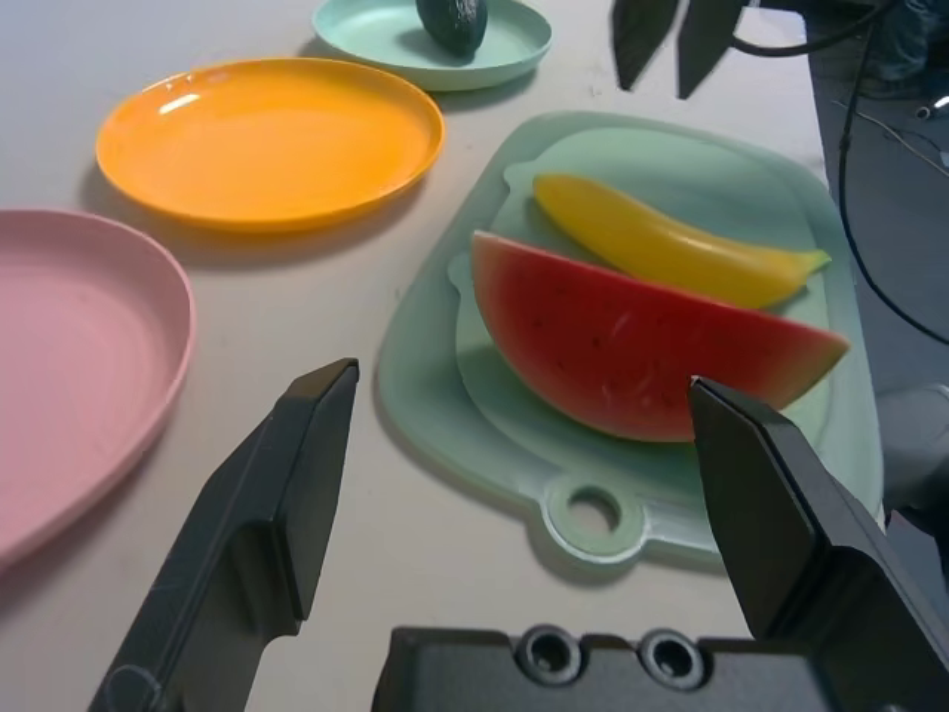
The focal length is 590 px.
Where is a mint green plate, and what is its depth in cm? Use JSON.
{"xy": [380, 33], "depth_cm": 51.1}
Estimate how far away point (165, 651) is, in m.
0.063
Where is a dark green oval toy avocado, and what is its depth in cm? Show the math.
Position in the image: (455, 22)
Edges: (424, 28), (485, 28)
Size in the image = 485 − 424 = 61 px
Real size ≈ 5.2 cm
Distance from the camera = focal length × real size ÷ size in the image = 590 × 5.2 ÷ 61 = 50.3 cm
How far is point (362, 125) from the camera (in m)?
0.397
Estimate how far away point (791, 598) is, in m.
0.085
